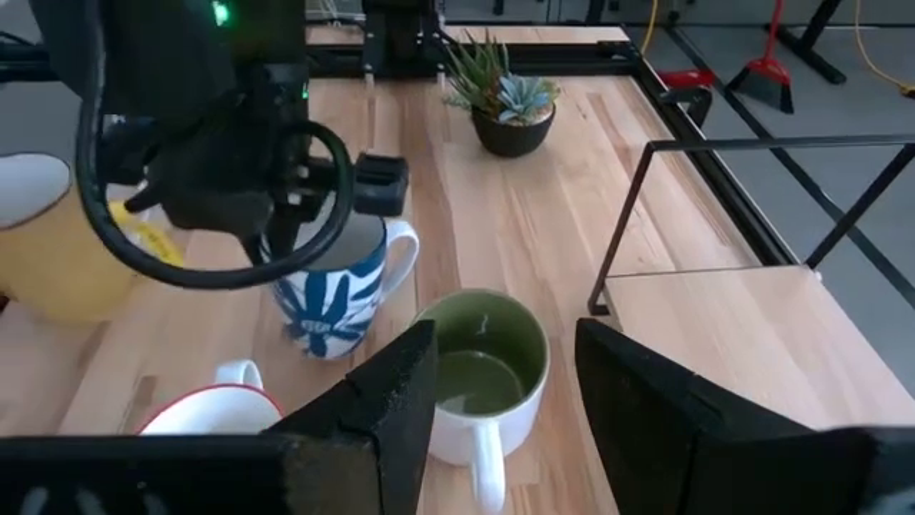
* **the blue-and-white mug located at (336, 292) forward offset from fingertips along the tool axis:** 181 millimetres
* **lateral correction for the blue-and-white mug located at (336, 292):** left: 96 millimetres
